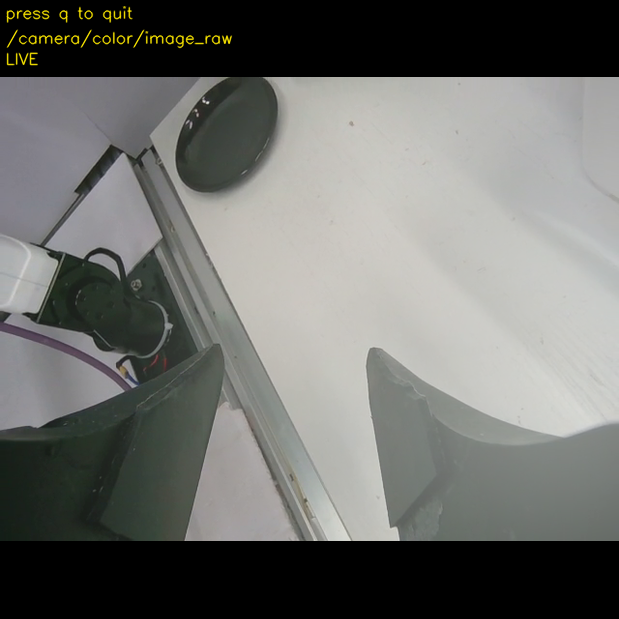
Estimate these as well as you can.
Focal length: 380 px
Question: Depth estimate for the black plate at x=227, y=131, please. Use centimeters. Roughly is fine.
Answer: 45

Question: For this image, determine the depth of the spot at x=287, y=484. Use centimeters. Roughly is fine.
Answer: 33

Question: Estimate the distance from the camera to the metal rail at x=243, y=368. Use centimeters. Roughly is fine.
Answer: 38

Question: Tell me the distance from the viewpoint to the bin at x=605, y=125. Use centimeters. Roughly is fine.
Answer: 20

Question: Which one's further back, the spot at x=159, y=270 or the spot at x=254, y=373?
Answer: spot at x=159, y=270

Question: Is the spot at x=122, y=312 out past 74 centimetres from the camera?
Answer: no

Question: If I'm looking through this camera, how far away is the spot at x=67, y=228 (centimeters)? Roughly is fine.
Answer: 60

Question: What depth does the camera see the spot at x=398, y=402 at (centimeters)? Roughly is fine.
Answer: 10

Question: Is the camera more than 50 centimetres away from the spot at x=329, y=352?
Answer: no

